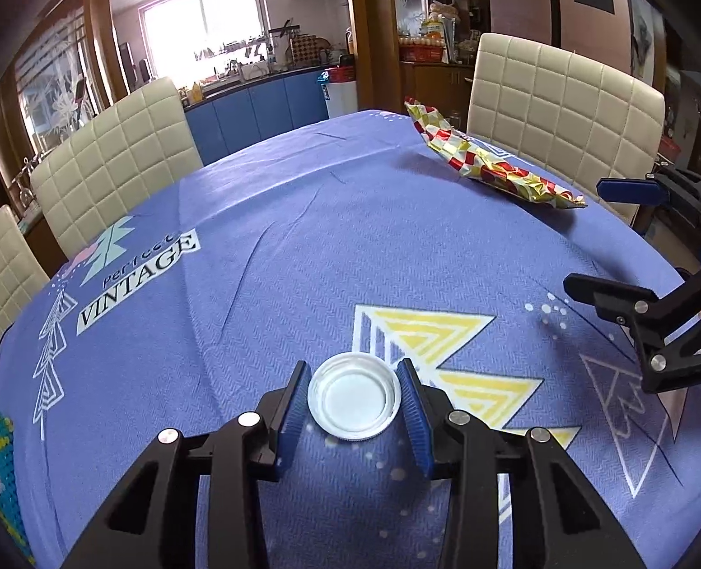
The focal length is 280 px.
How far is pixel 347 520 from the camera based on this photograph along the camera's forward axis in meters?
0.08

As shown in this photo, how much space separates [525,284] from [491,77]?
19.41 inches

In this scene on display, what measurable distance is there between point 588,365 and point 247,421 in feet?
0.56

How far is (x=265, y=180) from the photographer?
0.934ft

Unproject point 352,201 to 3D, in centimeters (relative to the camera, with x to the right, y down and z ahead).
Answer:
(0.2, -7.1, 23.0)

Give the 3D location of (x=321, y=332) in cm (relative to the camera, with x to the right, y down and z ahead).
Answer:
(-1.6, 2.6, 14.8)

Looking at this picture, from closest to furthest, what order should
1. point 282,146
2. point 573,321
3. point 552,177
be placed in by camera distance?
point 573,321 < point 552,177 < point 282,146

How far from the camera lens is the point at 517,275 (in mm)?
160

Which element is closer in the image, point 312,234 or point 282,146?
point 312,234

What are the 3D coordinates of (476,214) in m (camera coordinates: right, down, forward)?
(0.102, -0.058, 0.205)

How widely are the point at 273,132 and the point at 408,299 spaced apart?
2.99 metres

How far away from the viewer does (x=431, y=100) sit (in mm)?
1402

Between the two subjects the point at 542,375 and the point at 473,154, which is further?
the point at 473,154

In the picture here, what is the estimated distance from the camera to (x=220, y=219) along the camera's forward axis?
0.24 metres

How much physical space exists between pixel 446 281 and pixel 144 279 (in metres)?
0.25

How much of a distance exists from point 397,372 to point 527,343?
0.08m

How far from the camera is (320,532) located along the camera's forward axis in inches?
3.16

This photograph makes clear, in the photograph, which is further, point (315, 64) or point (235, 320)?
point (315, 64)

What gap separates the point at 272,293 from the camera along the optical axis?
17.1cm

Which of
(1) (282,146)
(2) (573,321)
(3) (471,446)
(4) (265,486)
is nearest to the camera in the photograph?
(3) (471,446)

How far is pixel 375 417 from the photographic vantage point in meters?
0.11

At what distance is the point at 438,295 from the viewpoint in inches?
6.14

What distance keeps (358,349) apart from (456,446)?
7.9 centimetres
